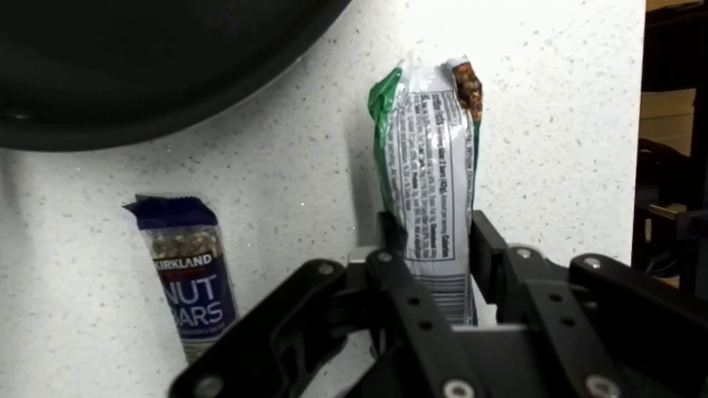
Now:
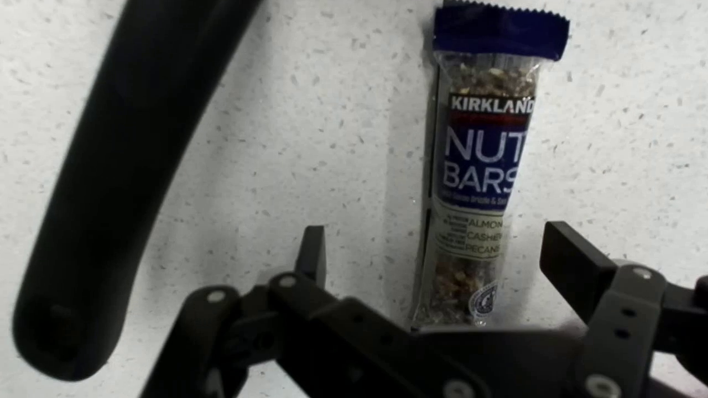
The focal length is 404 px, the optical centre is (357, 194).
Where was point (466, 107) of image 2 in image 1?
[163, 267]
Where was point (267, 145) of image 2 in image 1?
[52, 313]
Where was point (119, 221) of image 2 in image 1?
out of view
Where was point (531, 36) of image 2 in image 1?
[190, 213]
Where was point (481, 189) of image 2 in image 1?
[194, 323]
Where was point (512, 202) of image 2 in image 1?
hidden
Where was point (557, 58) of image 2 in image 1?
[215, 223]
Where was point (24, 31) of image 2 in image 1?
out of view
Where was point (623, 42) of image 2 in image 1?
[276, 197]
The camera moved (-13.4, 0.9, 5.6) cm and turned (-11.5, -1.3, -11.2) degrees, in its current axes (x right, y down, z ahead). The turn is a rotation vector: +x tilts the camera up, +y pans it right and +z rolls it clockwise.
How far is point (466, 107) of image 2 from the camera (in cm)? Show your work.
Match in image 1: (163, 267)
Lens distortion: small
With the camera's turn undone = (163, 267) rotated by (11.5, 1.3, 11.2) degrees = (173, 148)
Disparity in x = 173 − 466 = -293 px
Pixels from centre = 173 − 357 = -184 px
Depth = (focal length × move right − pixels from centre × move ahead) / disparity = (404 × (-13.4) − (-184) × 5.6) / (-293) = (-5413.6 − (-1030.4)) / (-293) = -4383.2 / (-293) = 15.0 cm
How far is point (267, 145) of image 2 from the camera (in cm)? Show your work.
Match in image 1: (52, 313)
Lens distortion: small
With the camera's turn undone = (52, 313) rotated by (11.5, 1.3, 11.2) degrees = (64, 171)
Disparity in x = 64 − 267 = -203 px
Pixels from centre = 64 − 357 = -293 px
Depth = (focal length × move right − pixels from centre × move ahead) / disparity = (404 × (-13.4) − (-293) × 5.6) / (-203) = (-5413.6 − (-1640.8)) / (-203) = -3772.8 / (-203) = 18.6 cm
